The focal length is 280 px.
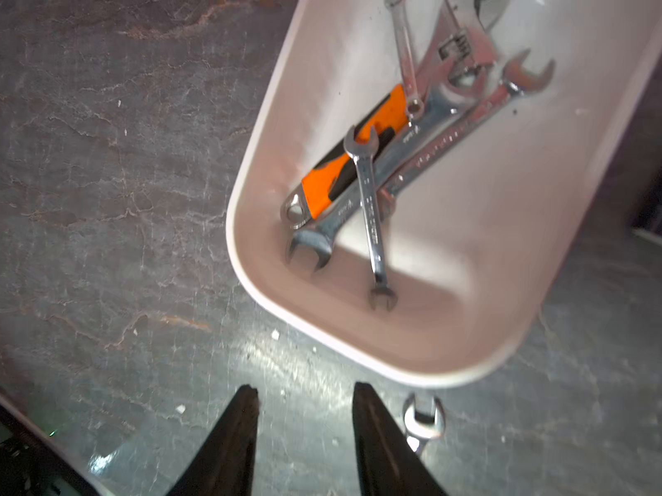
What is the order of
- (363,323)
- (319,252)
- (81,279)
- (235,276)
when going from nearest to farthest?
(363,323) → (319,252) → (235,276) → (81,279)

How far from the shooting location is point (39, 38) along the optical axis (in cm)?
27.4

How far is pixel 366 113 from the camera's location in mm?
215

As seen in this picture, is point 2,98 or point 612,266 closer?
point 612,266

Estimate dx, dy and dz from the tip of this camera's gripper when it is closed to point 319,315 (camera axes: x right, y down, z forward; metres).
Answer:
(0.002, -0.011, 0.074)

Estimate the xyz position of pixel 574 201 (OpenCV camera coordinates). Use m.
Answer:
(0.106, -0.019, 0.135)

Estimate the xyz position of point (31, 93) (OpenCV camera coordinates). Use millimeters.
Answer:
(-339, -163, 276)

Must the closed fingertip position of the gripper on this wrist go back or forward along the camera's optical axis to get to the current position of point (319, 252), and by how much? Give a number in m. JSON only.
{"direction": "forward", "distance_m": 0.117}

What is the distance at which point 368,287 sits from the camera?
212 millimetres

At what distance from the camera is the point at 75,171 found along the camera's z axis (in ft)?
0.871

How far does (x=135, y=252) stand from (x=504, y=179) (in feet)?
1.032

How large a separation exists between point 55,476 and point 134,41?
16.61 inches

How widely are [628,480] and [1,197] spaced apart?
604 mm

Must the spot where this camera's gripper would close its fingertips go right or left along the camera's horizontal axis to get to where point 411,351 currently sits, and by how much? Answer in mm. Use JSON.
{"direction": "right", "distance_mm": 55}

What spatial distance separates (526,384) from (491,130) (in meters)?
0.159

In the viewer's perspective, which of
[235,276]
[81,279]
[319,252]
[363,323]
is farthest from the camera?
[81,279]

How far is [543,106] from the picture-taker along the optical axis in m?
0.192

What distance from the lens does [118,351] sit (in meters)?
0.256

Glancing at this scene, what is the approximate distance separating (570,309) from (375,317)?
0.121 m

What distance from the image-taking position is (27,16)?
0.277m

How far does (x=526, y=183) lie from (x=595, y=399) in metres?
0.133

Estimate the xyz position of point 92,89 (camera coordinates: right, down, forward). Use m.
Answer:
(-0.249, -0.154, 0.262)

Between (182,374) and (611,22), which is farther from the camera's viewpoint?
(182,374)

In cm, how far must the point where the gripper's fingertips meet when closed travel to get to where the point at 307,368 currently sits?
13.6

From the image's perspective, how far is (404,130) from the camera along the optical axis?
0.198 m

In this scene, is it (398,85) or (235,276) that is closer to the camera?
(398,85)

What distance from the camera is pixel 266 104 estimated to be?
16.0 centimetres
